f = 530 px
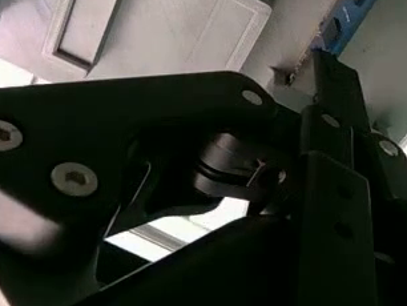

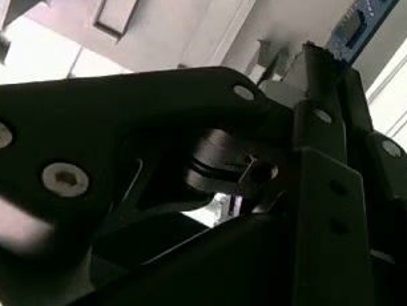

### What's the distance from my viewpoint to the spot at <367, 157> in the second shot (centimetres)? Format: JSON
{"result_cm": 12.2}

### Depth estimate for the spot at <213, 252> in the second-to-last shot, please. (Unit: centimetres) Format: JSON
{"result_cm": 8.2}

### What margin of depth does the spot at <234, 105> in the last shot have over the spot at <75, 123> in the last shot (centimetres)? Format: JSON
{"result_cm": 2.3}

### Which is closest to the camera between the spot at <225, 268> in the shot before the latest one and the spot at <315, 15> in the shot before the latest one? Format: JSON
{"result": "spot at <225, 268> in the shot before the latest one"}

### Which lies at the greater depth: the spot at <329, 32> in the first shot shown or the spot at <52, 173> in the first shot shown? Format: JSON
{"result": "spot at <329, 32> in the first shot shown"}

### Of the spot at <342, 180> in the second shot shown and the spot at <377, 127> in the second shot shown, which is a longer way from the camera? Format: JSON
{"result": "spot at <377, 127> in the second shot shown"}

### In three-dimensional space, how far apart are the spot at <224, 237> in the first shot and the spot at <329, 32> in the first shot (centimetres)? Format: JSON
{"result_cm": 10.6}

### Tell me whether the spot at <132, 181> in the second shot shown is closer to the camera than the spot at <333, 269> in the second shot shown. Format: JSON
{"result": false}

